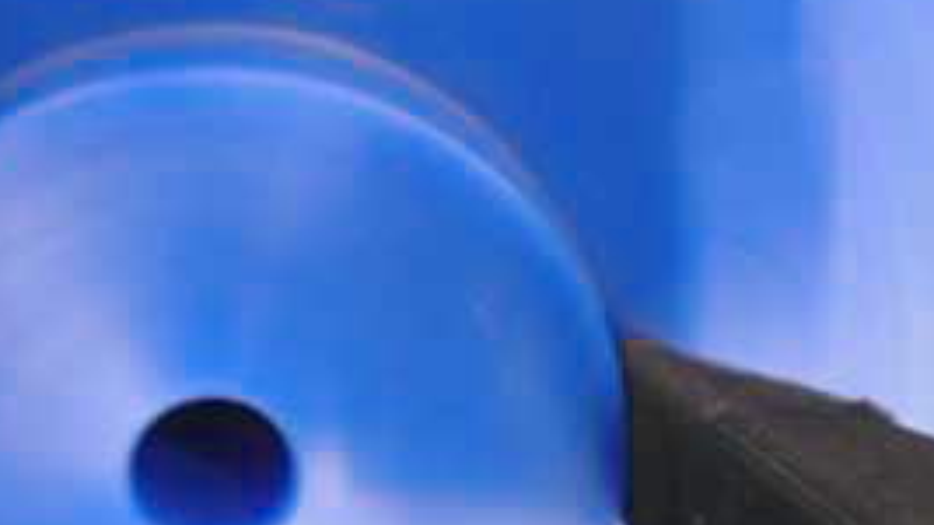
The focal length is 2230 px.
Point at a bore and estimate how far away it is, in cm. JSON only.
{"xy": [218, 467], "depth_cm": 17.4}
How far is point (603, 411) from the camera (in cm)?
16.6
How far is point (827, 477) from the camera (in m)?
0.121
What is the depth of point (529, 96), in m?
0.168
